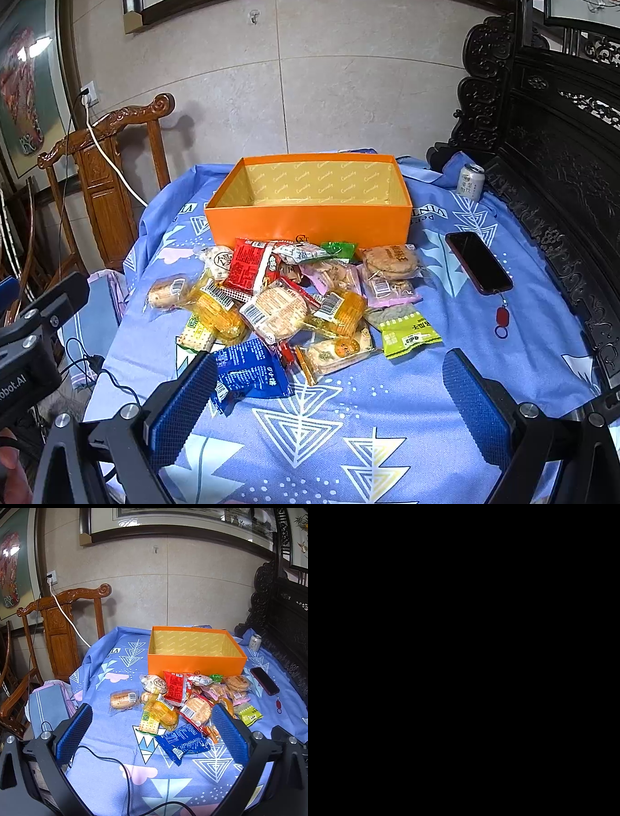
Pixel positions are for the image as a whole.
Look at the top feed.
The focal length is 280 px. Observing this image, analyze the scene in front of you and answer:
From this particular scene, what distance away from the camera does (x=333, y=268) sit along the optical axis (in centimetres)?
41.0

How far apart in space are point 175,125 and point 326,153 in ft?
1.638

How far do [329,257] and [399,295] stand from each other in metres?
0.118

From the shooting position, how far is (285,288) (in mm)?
397

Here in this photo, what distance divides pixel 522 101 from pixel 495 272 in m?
0.431

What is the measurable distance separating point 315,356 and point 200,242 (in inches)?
14.73

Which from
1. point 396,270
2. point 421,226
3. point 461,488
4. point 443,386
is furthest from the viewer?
point 421,226

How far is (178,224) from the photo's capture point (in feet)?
2.092

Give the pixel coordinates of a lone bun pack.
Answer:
(167,293)

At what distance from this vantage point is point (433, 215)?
1.836 feet

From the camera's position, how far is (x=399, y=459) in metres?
0.237

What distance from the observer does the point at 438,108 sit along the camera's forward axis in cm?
63.0

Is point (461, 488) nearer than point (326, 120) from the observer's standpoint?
Yes

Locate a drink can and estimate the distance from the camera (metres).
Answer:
(471, 182), 0.579 metres

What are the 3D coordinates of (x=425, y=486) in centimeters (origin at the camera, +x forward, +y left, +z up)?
(20.6, -12.2, -25.7)

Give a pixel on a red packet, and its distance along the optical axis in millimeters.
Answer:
(251, 266), 416 millimeters

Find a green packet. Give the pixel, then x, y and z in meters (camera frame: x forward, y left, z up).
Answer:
(405, 332), at (0.342, -0.125, -0.105)

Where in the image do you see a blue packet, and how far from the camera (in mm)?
[249, 373], 306 mm

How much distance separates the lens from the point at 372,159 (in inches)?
22.60

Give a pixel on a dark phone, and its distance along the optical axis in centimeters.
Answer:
(478,262), 45.2 centimeters

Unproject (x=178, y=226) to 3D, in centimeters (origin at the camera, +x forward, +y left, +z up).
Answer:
(63.2, 32.3, 6.7)

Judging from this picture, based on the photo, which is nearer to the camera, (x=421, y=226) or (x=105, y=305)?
(x=421, y=226)

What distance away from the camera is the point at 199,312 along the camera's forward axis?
14.34 inches
